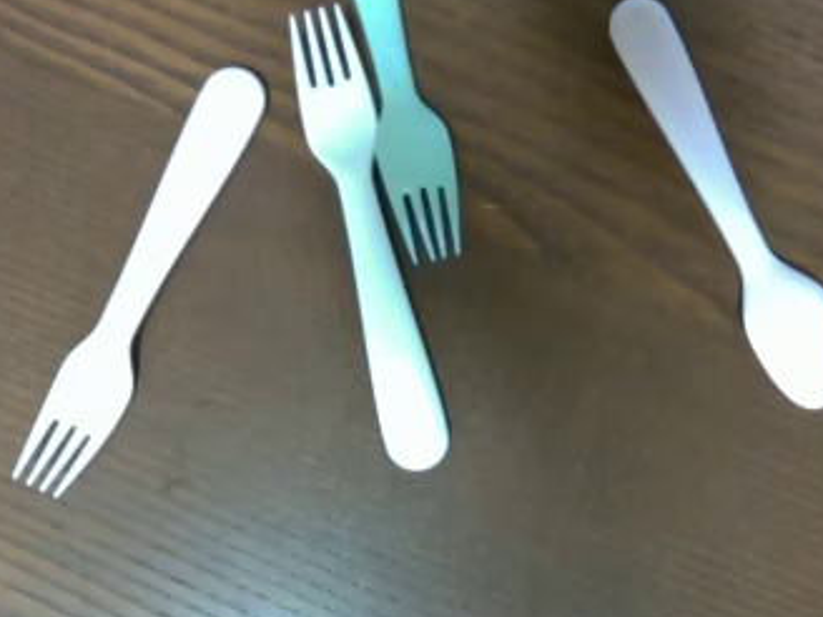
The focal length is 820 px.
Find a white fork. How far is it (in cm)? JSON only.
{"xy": [91, 392], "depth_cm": 28.4}
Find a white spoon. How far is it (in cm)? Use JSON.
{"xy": [794, 322], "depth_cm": 28.6}
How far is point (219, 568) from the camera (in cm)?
28.6
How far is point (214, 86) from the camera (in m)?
0.286
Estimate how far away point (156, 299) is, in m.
0.287
